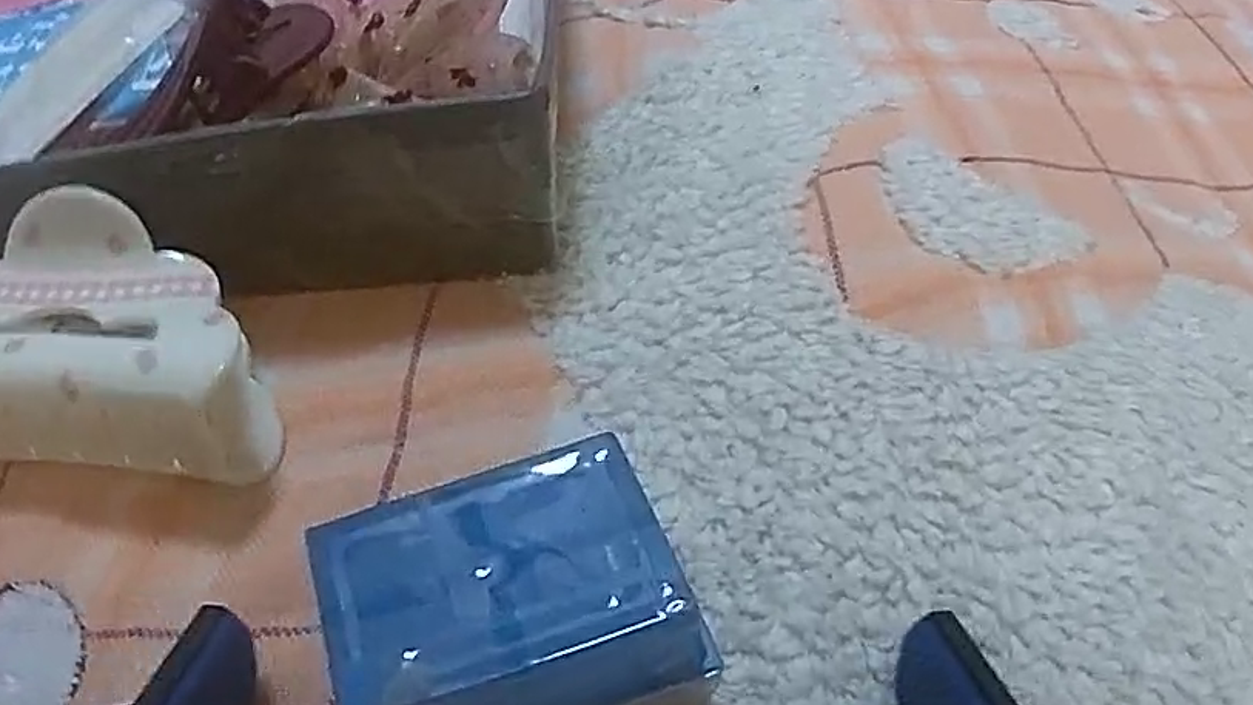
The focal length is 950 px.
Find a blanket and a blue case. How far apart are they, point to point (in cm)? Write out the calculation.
Blanket: pixel (1127, 321), depth ≈ 15.4 cm
Blue case: pixel (510, 602), depth ≈ 10.1 cm
Offset across the image ≈ 11.4 cm
Depth offset = 15.4 - 10.1 = 5.3 cm
Total distance = sqrt(offset across the image^2 + depth offset^2) = sqrt(11.4^2 + 5.3^2) = 12.6 cm
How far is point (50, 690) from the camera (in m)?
0.118
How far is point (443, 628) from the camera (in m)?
0.099
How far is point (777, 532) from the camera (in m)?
0.129
